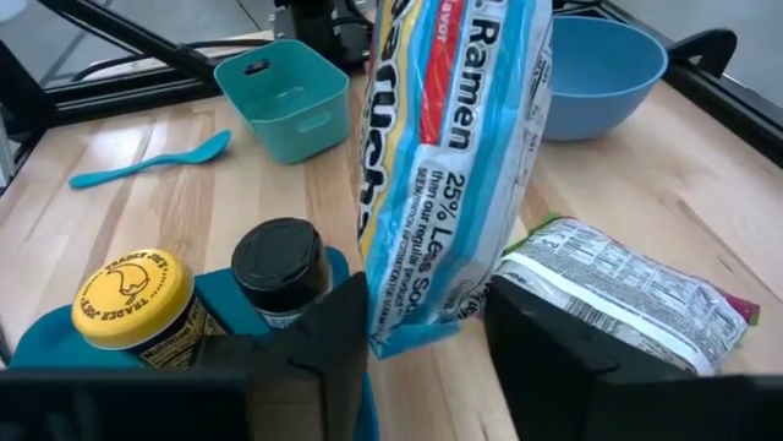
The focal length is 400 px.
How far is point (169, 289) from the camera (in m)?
0.179
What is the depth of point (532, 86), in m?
0.080
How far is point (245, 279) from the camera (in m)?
0.183
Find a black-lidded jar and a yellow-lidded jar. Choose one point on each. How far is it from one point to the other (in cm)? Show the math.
Black-lidded jar: pixel (280, 260), depth ≈ 18.7 cm
Yellow-lidded jar: pixel (129, 300), depth ≈ 17.4 cm
Gap across the image ≈ 6.6 cm
Depth gap = 18.7 - 17.4 = 1.3 cm
Straight-line distance = √(gap across the image² + depth gap²) = √(6.6² + 1.3²) = 6.7 cm
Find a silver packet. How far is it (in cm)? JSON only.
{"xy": [624, 288], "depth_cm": 22.6}
